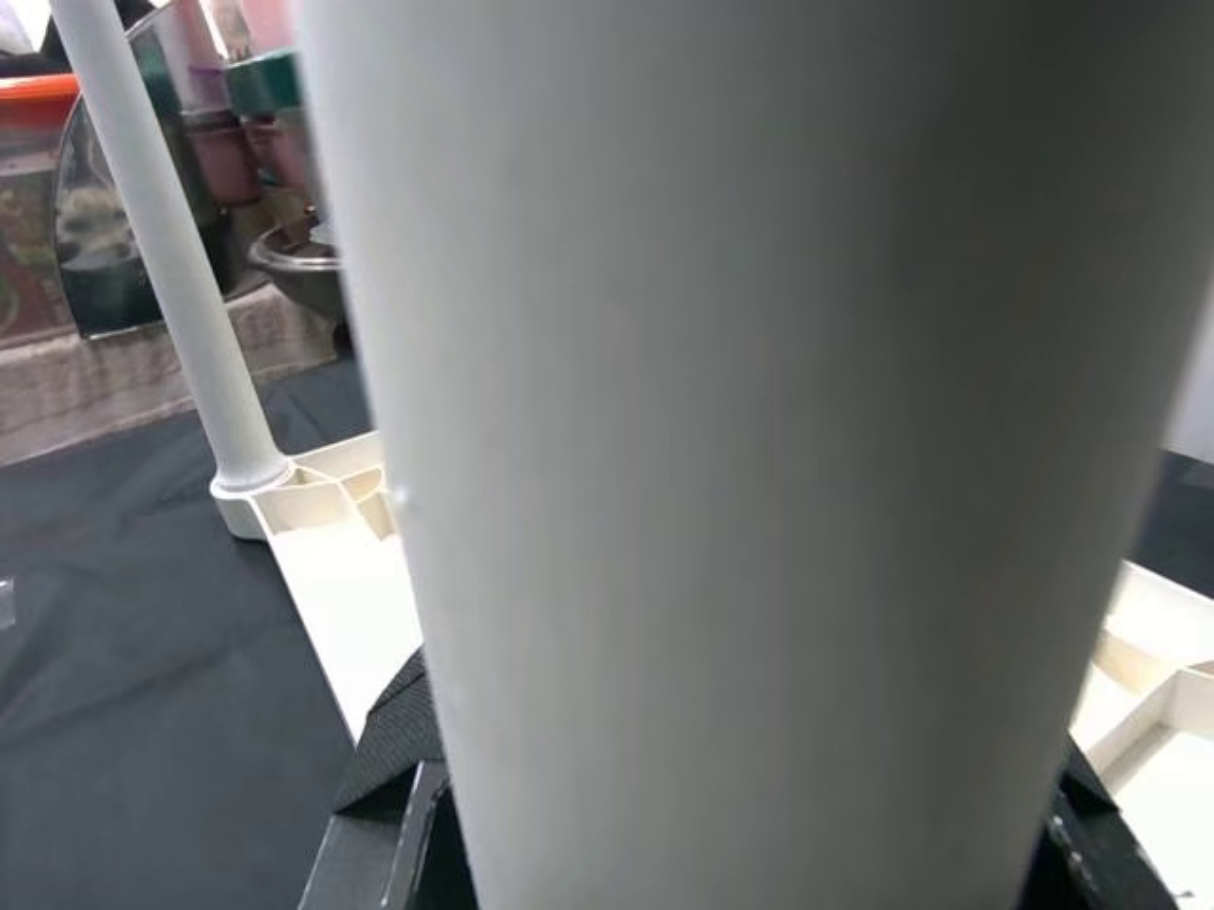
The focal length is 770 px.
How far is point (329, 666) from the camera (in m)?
0.358
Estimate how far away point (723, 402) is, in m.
0.045
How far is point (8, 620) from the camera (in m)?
0.448
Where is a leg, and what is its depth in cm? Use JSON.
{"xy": [757, 419], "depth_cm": 4.5}
